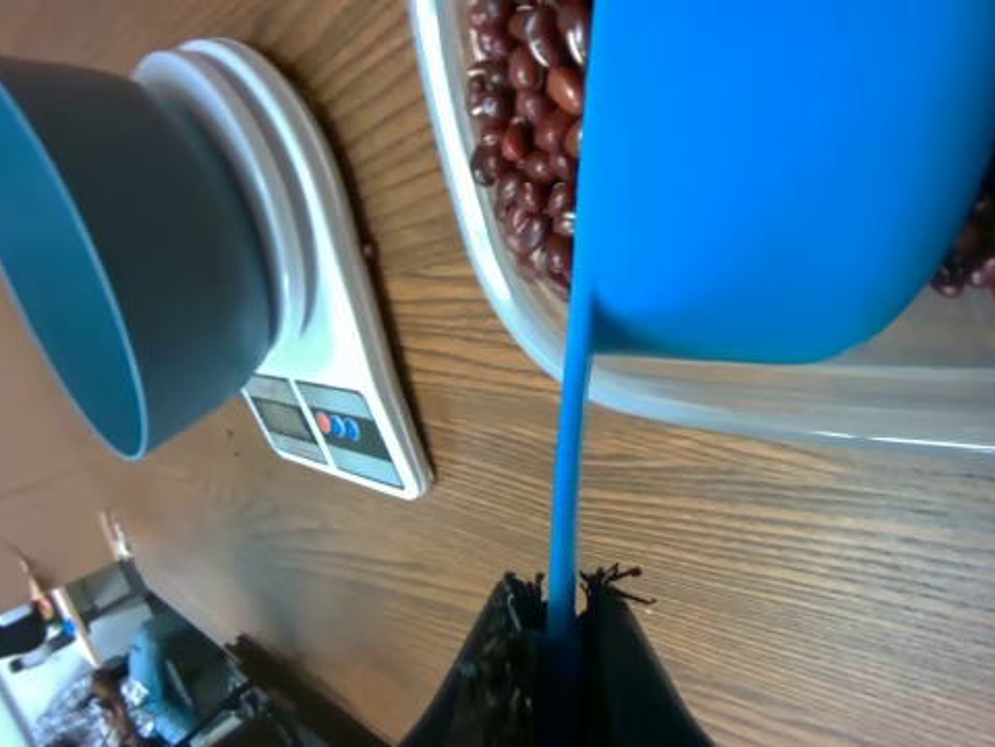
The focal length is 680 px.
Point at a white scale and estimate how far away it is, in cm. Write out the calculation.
Pixel: (322, 393)
Edge pixels: (206, 41), (359, 482)
Span in pixels = √((359 − 206)² + (482 − 41)²) = 467 px
True span ≈ 21.4 cm
Distance from the camera = focal length × true span / span in pixels = 680 × 21.4 / 467 = 31.2 cm
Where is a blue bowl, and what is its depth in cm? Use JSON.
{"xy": [100, 187], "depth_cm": 22.0}
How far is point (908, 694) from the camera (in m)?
0.20
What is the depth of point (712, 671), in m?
0.25
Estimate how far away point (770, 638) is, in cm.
22.7
